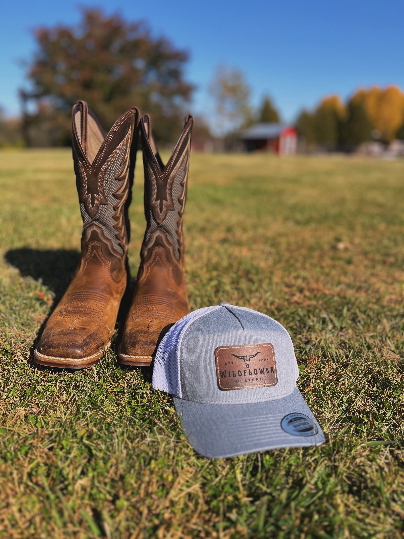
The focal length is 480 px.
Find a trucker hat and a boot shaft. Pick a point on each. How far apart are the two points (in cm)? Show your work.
Trucker hat: pixel (234, 383), depth ≈ 55.1 cm
Boot shaft: pixel (105, 184), depth ≈ 69.7 cm
Offset across the image ≈ 31.4 cm
Depth offset = 69.7 − 55.1 = 14.6 cm
Straight-line distance = √(offset across the image² + depth offset²) = √(31.4² + 14.6²) = 34.6 cm
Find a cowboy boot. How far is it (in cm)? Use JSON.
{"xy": [99, 243], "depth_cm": 72.3}
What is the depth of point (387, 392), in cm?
62.0
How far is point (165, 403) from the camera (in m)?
0.58
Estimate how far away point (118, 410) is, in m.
0.57
